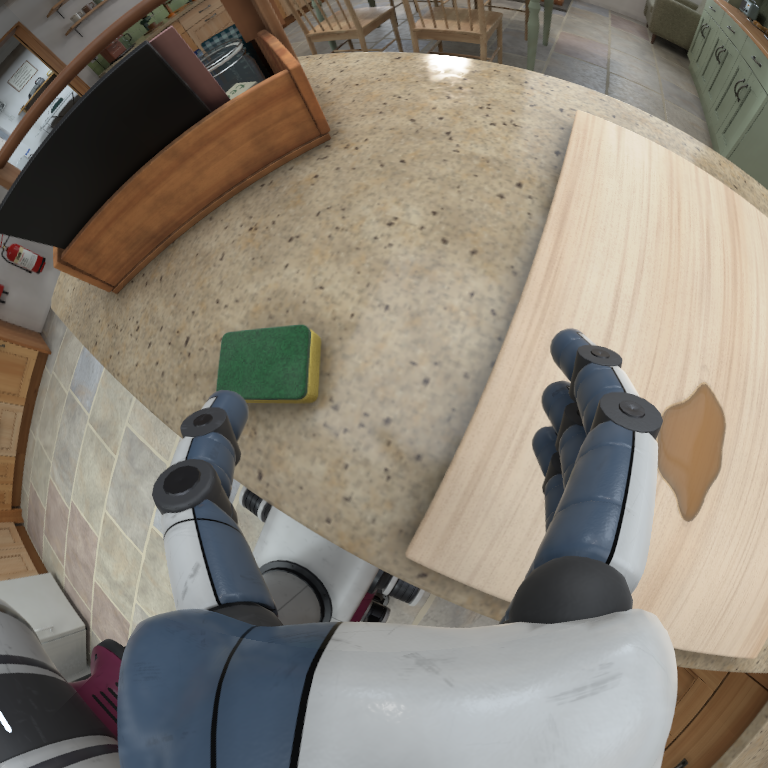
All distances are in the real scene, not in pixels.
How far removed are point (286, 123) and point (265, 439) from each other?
0.366 m

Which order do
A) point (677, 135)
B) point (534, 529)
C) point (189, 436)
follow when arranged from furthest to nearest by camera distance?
point (677, 135) > point (534, 529) > point (189, 436)

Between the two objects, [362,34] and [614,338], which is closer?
[614,338]

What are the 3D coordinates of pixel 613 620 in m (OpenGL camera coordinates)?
(0.027, -0.027, -0.026)

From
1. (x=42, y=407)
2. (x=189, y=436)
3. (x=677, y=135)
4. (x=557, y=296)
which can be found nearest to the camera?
(x=189, y=436)

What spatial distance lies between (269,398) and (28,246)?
11.020 ft

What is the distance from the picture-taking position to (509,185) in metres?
0.302

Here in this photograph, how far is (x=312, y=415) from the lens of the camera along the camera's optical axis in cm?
30.1

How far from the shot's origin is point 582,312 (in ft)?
0.781

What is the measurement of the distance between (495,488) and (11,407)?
3.416 metres

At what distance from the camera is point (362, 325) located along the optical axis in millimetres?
306

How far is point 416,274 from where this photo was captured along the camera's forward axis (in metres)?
0.304

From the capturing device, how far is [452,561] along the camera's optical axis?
8.96 inches

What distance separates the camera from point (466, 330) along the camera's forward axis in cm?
28.6

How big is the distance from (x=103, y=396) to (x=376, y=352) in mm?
2133

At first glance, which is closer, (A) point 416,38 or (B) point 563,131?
(B) point 563,131

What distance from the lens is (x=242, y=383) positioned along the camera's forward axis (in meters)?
0.286

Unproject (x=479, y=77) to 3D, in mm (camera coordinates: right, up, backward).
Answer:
(140, 449, -342)

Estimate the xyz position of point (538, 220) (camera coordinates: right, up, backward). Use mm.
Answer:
(154, 163, -289)

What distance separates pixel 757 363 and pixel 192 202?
675 millimetres

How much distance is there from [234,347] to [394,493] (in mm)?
195

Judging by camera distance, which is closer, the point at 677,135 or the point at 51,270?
the point at 677,135

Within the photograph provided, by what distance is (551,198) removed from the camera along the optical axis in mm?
290
